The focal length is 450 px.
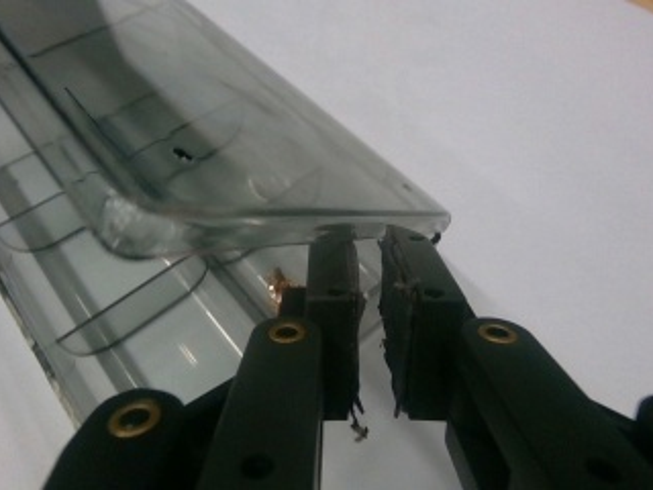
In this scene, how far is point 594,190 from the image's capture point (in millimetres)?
228

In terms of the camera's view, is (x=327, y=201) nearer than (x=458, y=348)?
No

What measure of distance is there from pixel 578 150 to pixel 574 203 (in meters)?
0.039

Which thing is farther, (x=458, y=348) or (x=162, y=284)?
(x=162, y=284)

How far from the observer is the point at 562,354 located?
0.180 meters

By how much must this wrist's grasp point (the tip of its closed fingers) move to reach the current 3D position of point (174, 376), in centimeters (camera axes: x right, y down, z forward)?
(-6.5, 4.3, 5.3)

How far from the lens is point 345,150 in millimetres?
241

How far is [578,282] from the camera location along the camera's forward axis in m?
0.199

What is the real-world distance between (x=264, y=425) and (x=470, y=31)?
310mm

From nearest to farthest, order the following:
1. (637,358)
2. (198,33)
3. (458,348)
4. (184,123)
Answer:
1. (458,348)
2. (637,358)
3. (184,123)
4. (198,33)

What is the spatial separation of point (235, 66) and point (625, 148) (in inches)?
9.15

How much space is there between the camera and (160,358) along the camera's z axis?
169 millimetres

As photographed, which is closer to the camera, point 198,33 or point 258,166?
point 258,166

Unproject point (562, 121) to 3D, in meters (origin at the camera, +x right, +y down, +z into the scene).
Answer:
(0.135, -0.071, 0.254)

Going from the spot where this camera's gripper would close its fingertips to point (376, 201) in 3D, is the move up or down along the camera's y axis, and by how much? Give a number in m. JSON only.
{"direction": "up", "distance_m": 0.028}

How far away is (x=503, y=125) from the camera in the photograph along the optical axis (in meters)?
0.249

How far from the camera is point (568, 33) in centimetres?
30.0

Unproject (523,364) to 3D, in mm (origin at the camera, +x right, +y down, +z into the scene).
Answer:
(29, 18, 65)

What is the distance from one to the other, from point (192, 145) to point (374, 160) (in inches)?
3.85

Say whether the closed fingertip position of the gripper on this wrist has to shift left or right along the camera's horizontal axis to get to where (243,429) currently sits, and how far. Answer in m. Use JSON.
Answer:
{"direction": "left", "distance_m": 0.018}

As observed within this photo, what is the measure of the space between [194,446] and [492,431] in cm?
4.1

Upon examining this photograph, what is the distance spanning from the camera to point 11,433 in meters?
0.155

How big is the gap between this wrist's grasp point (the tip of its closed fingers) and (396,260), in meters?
0.019

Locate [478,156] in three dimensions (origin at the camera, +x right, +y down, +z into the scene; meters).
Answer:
(0.081, -0.047, 0.236)

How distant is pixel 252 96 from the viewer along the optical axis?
0.266 metres

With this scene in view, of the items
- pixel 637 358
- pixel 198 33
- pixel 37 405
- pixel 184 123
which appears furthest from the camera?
pixel 198 33

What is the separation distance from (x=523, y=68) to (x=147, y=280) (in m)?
0.253
